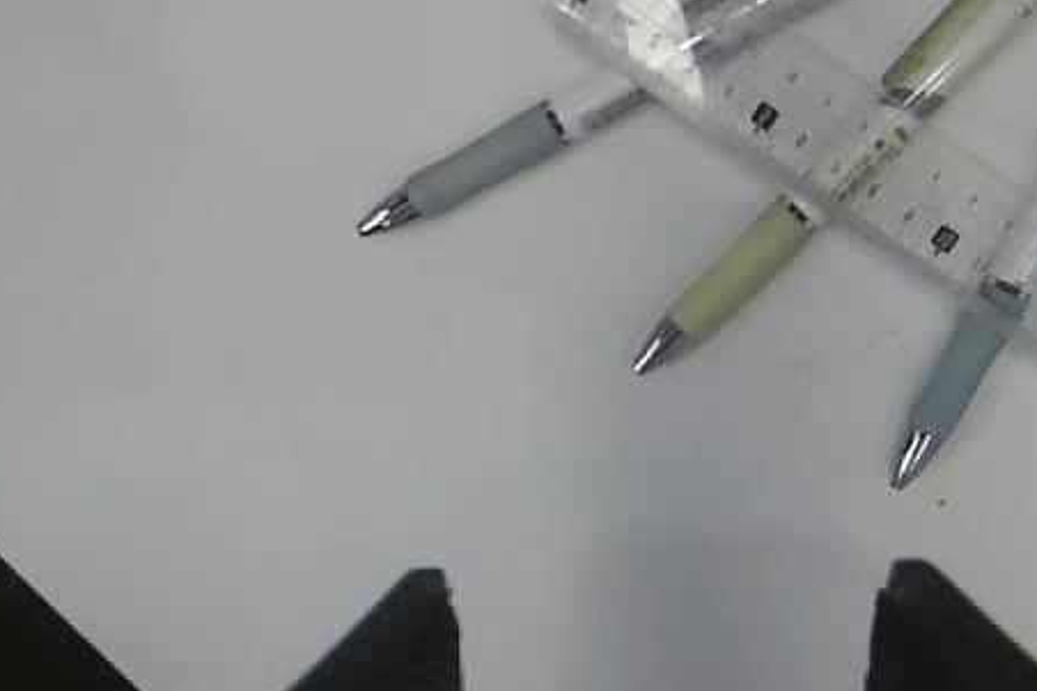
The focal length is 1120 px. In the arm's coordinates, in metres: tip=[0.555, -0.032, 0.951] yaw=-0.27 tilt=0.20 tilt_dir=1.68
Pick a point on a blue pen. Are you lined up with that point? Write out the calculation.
Blue pen: pixel (969, 347)
Spot straight below the gripper: (694, 315)
Offset right in the image ~ 0.065 m
Offset up in the image ~ -0.007 m
Image right, in the arm's axes = (cos(yaw), sin(yaw)) = (cos(-0.27), sin(-0.27)) = (0.964, -0.267)
Image up, in the arm's axes = (-sin(yaw), cos(yaw)) = (0.267, 0.964)
Move = offset right * image right + offset up * image up = 0.065 * (0.964, -0.267) + (-0.007) * (0.267, 0.964) = (0.061, -0.024) m
Goal = tip + move = (0.555, -0.032) + (0.061, -0.024) = (0.616, -0.056) m
Length of the move = sqrt(0.061**2 + (-0.024)**2) = 0.066 m
Lined up (within 0.02 m)? 0.066 >= 0.02, so no
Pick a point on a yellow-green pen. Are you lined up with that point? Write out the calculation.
Yellow-green pen: pixel (739, 262)
Spot straight below the gripper: (694, 315)
Offset right in the image ~ 0.011 m
Offset up in the image ~ 0.012 m
Image right, in the arm's axes = (cos(yaw), sin(yaw)) = (cos(-0.27), sin(-0.27)) = (0.964, -0.267)
Image up, in the arm's axes = (-sin(yaw), cos(yaw)) = (0.267, 0.964)
Move = offset right * image right + offset up * image up = 0.011 * (0.964, -0.267) + 0.012 * (0.267, 0.964) = (0.014, 0.009) m
Goal = tip + move = (0.555, -0.032) + (0.014, 0.009) = (0.569, -0.023) m
Length of the move = sqrt(0.014**2 + 0.009**2) = 0.017 m
Lined up (within 0.02 m)? 0.017 < 0.02, so yes
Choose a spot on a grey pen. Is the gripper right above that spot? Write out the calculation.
Grey pen: pixel (533, 141)
Spot straight below the gripper: (694, 315)
Offset right in the image ~ -0.038 m
Offset up in the image ~ 0.040 m
Image right, in the arm's axes = (cos(yaw), sin(yaw)) = (cos(-0.27), sin(-0.27)) = (0.964, -0.267)
Image up, in the arm's axes = (-sin(yaw), cos(yaw)) = (0.267, 0.964)
Move = offset right * image right + offset up * image up = -0.038 * (0.964, -0.267) + 0.040 * (0.267, 0.964) = (-0.026, 0.049) m
Goal = tip + move = (0.555, -0.032) + (-0.026, 0.049) = (0.529, 0.017) m
Length of the move = sqrt((-0.026)**2 + 0.049**2) = 0.055 m
Lined up (within 0.02 m)? 0.055 >= 0.02, so no
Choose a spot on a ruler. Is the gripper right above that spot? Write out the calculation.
Ruler: pixel (934, 216)
Spot straight below the gripper: (694, 315)
Offset right in the image ~ 0.056 m
Offset up in the image ~ 0.024 m
Image right, in the arm's axes = (cos(yaw), sin(yaw)) = (cos(-0.27), sin(-0.27)) = (0.964, -0.267)
Image up, in the arm's axes = (-sin(yaw), cos(yaw)) = (0.267, 0.964)
Move = offset right * image right + offset up * image up = 0.056 * (0.964, -0.267) + 0.024 * (0.267, 0.964) = (0.060, 0.008) m
Goal = tip + move = (0.555, -0.032) + (0.060, 0.008) = (0.615, -0.024) m
Length of the move = sqrt(0.060**2 + 0.008**2) = 0.061 m
Lined up (within 0.02 m)? 0.061 >= 0.02, so no
